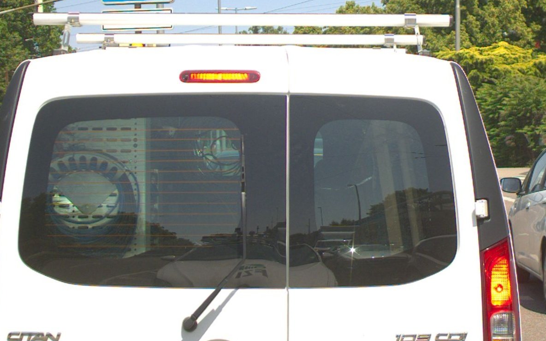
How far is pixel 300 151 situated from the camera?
4530 millimetres

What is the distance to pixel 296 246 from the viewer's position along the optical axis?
4440 mm

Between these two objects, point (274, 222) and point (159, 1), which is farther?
point (159, 1)

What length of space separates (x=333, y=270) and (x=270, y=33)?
75 centimetres

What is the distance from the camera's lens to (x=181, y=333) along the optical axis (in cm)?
445

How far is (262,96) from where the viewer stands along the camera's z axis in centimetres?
447

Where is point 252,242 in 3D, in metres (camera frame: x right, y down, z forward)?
(-0.06, 0.20, 4.41)

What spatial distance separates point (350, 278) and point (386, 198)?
2.19ft

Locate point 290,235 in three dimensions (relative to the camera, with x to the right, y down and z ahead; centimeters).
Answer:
(5, 18, 438)

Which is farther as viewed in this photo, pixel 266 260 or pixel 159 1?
pixel 159 1

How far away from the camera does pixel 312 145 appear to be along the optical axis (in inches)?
179

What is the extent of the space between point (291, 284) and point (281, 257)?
0.26ft

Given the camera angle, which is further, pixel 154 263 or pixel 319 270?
pixel 154 263

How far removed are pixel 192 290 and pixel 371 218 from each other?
1.10 meters

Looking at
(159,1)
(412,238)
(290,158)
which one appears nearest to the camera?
(290,158)

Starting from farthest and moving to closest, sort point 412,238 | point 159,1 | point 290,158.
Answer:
point 159,1 → point 412,238 → point 290,158

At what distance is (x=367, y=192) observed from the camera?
5255 millimetres

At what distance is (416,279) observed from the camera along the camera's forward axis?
446 cm

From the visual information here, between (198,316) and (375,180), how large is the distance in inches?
36.3

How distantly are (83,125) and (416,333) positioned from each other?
111 cm

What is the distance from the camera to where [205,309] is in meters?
4.46

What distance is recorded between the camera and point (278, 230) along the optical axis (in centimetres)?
440

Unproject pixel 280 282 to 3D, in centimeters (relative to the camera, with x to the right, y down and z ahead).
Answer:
(2, 31, 440)
